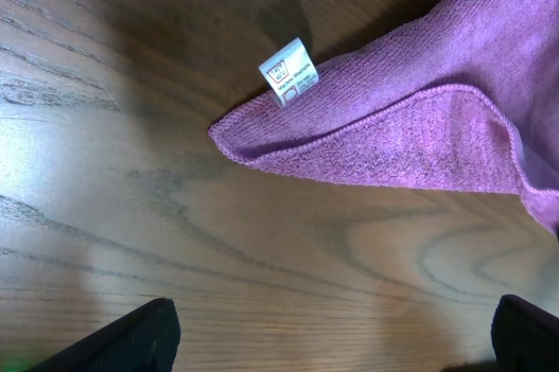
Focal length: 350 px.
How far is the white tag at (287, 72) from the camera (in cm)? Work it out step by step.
Actual size ≈ 2.0 cm
Edge pixels: (270, 84), (309, 59)
Apparent size = √((309 - 270)² + (84 - 59)²) = 46 px
Distance from the camera = focal length · actual size / apparent size = 350 · 2.0 / 46 = 15.2 cm
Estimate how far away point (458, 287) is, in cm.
34.9
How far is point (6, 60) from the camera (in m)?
0.119
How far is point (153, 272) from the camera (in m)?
0.182
